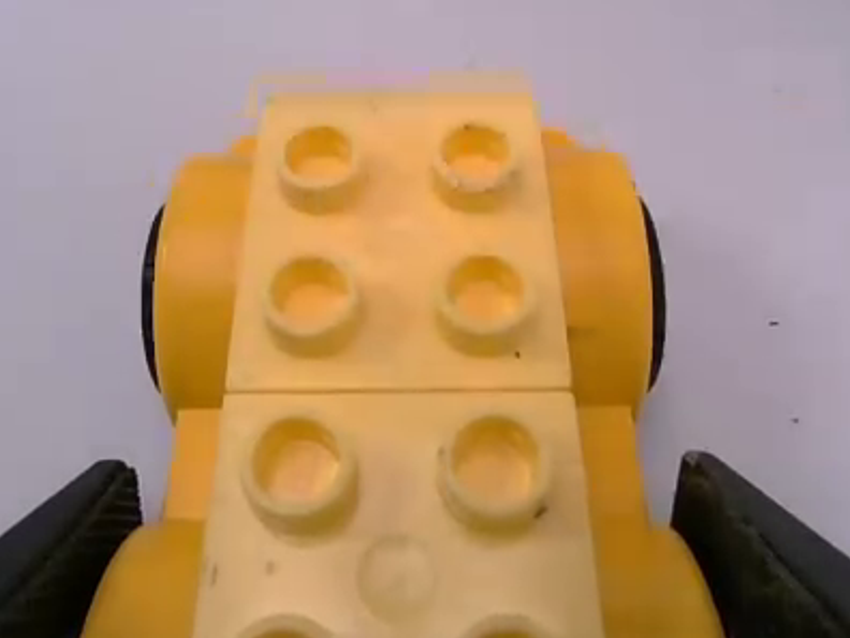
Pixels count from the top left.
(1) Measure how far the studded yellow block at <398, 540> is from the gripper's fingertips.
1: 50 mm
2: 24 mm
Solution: 2
